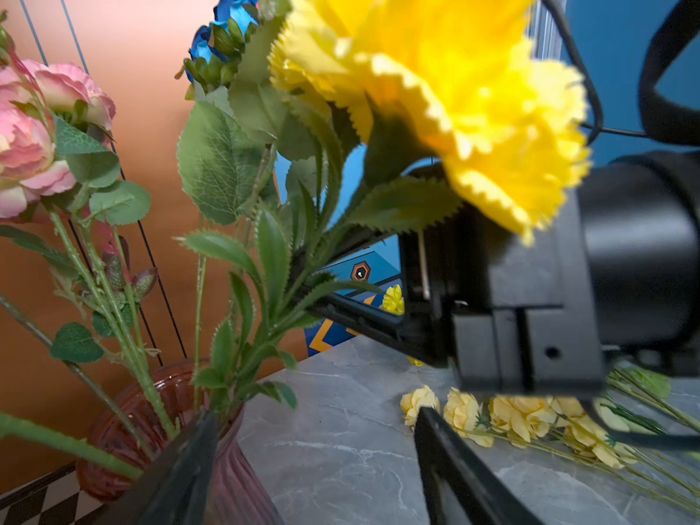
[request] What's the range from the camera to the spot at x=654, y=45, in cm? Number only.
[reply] 10.9
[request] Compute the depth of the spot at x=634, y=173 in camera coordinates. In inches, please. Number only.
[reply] 3.8
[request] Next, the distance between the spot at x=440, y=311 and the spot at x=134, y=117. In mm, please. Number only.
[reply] 420
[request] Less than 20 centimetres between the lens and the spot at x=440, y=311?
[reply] yes
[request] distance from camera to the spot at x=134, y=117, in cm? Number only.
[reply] 33.3
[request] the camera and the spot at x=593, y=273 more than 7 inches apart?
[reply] no
